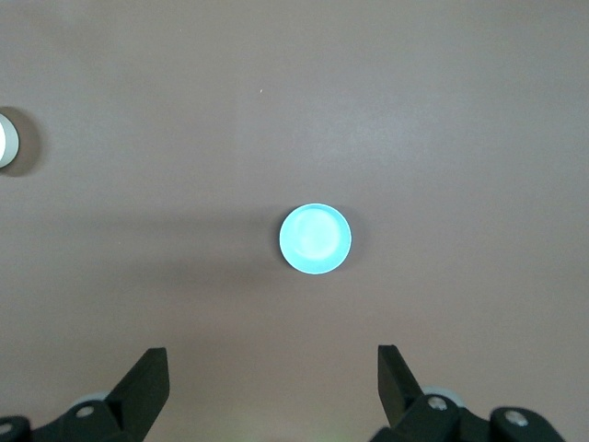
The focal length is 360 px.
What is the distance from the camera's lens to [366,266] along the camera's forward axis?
646mm

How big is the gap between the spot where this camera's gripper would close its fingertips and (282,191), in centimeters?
47.7

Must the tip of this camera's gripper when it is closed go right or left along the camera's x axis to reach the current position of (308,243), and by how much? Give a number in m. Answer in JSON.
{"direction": "right", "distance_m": 0.032}

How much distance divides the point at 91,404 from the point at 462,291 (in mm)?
658

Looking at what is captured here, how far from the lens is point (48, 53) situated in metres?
0.595

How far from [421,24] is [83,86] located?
0.575 meters

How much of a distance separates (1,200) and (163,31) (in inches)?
16.62

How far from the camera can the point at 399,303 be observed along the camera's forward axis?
65.6cm

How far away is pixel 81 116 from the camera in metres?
0.611

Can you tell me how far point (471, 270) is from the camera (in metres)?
0.642

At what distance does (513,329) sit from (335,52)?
1.948 ft

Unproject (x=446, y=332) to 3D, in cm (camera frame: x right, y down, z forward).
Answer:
(28.1, 20.7, 66.3)

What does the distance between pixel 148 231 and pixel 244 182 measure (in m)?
0.197

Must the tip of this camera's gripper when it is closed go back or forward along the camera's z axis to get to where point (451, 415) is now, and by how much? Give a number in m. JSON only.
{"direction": "back", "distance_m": 0.065}

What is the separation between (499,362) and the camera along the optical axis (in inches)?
26.46

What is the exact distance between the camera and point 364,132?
0.606 metres

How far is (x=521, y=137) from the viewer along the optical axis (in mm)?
601

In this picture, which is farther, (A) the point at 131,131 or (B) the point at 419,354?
(B) the point at 419,354

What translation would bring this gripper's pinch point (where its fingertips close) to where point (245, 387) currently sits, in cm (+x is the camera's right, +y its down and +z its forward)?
(-9.0, 26.1, 52.7)

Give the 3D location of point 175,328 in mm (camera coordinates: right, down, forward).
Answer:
(-231, 201, 674)

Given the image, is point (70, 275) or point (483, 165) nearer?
point (483, 165)

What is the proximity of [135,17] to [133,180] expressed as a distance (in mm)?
269

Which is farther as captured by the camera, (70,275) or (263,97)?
(70,275)

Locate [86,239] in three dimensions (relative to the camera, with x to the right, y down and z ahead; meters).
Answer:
(-0.385, 0.032, 0.649)

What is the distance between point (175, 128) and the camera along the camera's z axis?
61.1 cm
